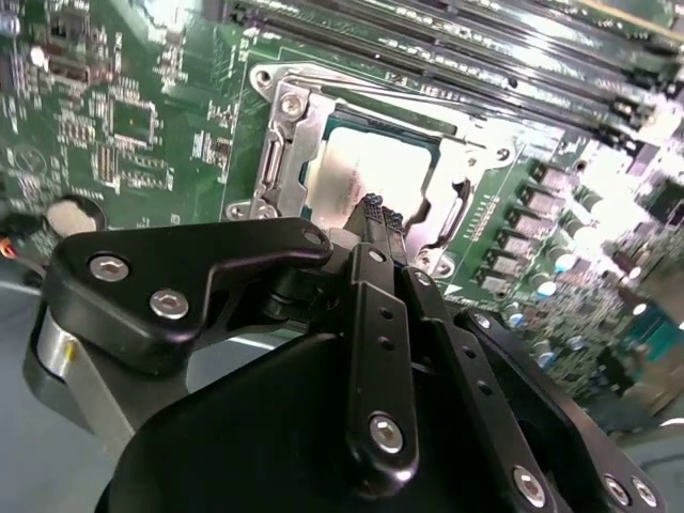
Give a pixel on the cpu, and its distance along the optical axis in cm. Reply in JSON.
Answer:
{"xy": [362, 167], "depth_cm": 15.9}

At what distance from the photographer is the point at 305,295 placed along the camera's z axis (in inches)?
4.38

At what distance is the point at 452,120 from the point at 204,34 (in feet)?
0.302

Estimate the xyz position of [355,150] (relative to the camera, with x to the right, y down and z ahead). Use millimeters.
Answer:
(6, -38, 156)

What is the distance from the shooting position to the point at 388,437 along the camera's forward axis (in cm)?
6.2

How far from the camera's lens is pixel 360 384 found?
0.225 ft

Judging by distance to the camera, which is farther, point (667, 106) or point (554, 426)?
point (667, 106)

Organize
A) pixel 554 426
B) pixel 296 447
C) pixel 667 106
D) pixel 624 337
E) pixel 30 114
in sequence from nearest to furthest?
pixel 296 447 → pixel 554 426 → pixel 667 106 → pixel 30 114 → pixel 624 337

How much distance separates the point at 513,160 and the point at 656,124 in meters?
0.046

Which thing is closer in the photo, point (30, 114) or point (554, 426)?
point (554, 426)

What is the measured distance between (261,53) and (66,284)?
11.0 cm

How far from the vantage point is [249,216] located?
17.4 centimetres

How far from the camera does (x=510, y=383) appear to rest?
10.3cm

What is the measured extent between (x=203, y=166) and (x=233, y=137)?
0.70 inches

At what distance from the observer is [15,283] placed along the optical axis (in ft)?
0.640

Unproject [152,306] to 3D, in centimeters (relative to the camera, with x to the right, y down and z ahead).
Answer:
(-3.1, 0.8, 6.9)

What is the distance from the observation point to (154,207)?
0.179 metres

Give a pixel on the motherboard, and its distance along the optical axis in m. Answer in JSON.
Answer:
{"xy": [128, 129], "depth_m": 0.162}

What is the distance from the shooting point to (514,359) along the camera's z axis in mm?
107

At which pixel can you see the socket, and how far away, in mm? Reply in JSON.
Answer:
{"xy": [281, 149], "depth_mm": 159}
